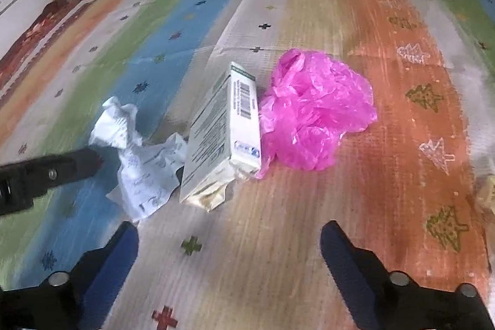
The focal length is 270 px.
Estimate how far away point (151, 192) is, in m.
0.225
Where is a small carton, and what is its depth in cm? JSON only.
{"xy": [225, 135], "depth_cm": 16.6}
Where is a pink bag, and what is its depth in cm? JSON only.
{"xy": [316, 99], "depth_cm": 18.0}
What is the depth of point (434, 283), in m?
0.130
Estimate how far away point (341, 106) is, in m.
0.179
